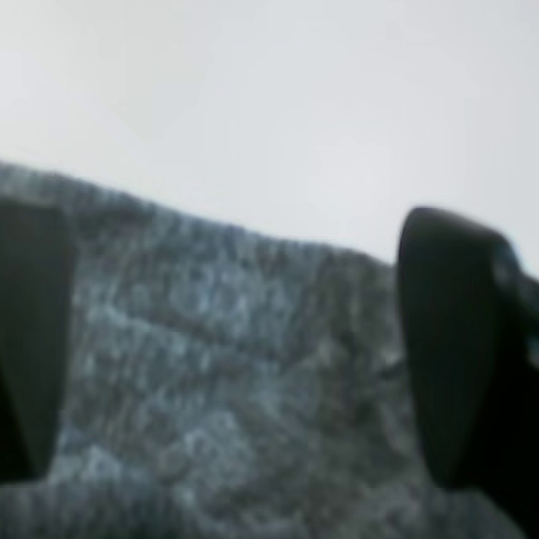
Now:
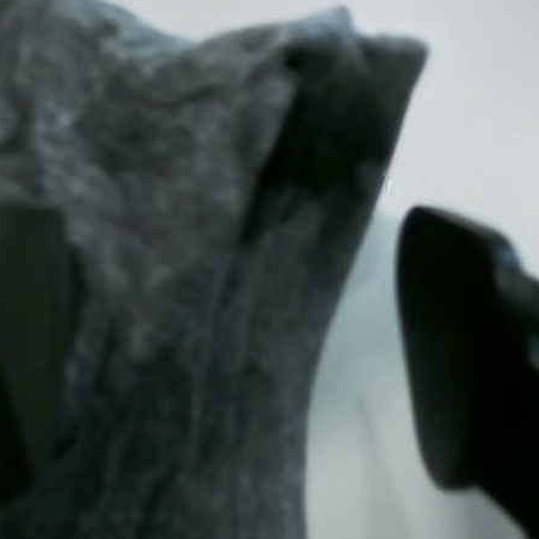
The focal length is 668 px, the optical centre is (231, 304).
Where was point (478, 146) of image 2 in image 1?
hidden
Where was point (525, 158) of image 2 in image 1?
hidden
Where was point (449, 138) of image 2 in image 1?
hidden
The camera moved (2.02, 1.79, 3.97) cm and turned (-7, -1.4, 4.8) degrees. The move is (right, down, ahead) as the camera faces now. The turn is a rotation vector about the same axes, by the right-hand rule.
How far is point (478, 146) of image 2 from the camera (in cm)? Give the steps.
In image 1: hidden, so can't triangulate
Depth by eye ≈ 16.1 cm
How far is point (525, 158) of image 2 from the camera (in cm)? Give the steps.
In image 1: hidden, so can't triangulate
Depth by eye ≈ 16.4 cm
